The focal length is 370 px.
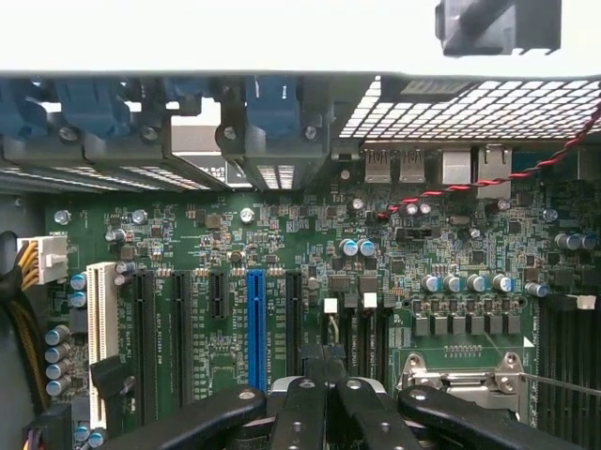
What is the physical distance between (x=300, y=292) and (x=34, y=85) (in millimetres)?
146

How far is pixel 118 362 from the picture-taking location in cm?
18.9

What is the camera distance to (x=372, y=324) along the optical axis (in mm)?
207

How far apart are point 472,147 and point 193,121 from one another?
0.14 metres

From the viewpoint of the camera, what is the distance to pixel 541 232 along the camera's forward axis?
0.691 feet

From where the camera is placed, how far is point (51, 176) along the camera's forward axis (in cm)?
12.3

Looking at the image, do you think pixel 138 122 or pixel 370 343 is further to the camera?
pixel 370 343

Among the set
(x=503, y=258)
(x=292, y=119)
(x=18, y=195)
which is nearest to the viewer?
(x=292, y=119)

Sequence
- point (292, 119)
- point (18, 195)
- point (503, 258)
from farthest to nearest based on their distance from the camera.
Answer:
point (503, 258)
point (18, 195)
point (292, 119)

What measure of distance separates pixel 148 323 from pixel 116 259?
0.04 metres

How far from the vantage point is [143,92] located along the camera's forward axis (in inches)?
3.59

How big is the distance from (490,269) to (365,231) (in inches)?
2.97

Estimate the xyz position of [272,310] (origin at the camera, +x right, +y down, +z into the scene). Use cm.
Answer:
(-1.5, 4.5, 20.7)

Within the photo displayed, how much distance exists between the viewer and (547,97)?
0.370 ft

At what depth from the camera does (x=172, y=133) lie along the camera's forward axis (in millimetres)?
97

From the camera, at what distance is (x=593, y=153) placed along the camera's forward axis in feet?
0.60

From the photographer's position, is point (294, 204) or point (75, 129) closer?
point (75, 129)

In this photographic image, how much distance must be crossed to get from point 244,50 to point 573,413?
0.27 meters

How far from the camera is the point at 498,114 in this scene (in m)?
0.13

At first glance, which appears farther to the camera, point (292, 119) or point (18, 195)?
point (18, 195)

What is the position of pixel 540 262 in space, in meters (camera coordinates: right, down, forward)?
(0.138, 0.019, 0.210)

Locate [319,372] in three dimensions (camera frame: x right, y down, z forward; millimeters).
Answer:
(6, 45, 115)

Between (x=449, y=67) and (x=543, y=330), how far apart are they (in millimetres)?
210
